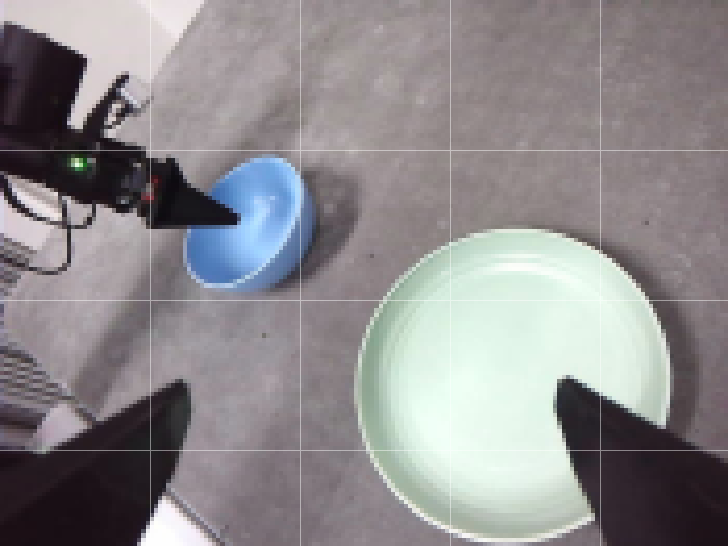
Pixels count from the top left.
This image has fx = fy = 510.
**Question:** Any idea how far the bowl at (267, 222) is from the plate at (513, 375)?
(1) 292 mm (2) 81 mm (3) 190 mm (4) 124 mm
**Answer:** (1) 292 mm

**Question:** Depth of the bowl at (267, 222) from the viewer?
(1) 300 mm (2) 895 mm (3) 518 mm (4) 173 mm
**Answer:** (3) 518 mm

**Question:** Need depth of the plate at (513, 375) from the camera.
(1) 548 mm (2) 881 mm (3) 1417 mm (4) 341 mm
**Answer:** (4) 341 mm

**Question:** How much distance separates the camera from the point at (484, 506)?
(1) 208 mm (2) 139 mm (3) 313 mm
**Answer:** (3) 313 mm

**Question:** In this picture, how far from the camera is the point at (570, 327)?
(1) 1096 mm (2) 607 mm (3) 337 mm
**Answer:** (3) 337 mm

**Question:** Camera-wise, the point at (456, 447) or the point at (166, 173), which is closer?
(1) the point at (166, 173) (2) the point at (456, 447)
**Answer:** (2) the point at (456, 447)

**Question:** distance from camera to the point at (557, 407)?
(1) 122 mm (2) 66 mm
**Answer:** (1) 122 mm

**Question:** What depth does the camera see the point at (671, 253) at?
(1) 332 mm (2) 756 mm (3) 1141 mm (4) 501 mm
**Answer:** (1) 332 mm

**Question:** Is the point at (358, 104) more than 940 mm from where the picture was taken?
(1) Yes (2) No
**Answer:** (2) No

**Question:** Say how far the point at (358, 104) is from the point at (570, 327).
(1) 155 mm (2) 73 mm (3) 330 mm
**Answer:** (3) 330 mm

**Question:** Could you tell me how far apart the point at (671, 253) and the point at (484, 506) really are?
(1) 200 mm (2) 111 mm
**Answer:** (1) 200 mm

